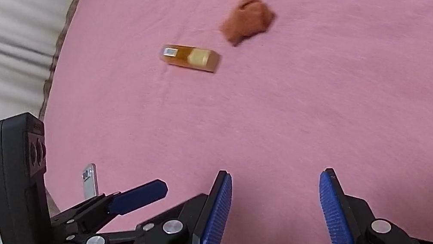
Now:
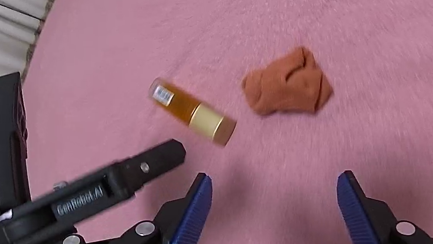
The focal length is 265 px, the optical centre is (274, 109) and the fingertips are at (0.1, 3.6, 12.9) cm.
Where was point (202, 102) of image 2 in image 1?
[197, 47]
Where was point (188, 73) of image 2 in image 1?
[186, 38]
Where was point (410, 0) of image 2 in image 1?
out of view
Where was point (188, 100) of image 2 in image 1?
[187, 49]
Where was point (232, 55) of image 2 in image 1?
[214, 17]
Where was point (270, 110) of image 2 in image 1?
[239, 38]
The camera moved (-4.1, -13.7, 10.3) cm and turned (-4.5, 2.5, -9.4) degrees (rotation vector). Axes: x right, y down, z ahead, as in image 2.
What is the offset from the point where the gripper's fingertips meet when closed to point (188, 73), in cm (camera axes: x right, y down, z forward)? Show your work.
Match in image 1: (186, 38)
Lens distortion: too large to triangulate
Estimated depth ≈ 31.2 cm
Right of the camera ≈ -10.6 cm
Down from the camera ≈ -4.5 cm
Offset = (right, down, depth) − fingertips = (-10.6, -4.5, 31.2) − (0.1, 3.6, 12.9) = (-10.7, -8.1, 18.3) cm
Between the fingers? no
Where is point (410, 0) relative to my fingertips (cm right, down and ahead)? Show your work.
Match in image 1: out of view, so can't triangulate
Estimated depth ≈ 21.6 cm
Right of the camera ≈ 13.3 cm
Down from the camera ≈ -10.6 cm
Offset = (right, down, depth) − fingertips = (13.3, -10.6, 21.6) − (0.1, 3.6, 12.9) = (13.2, -14.2, 8.7) cm
Between the fingers? no
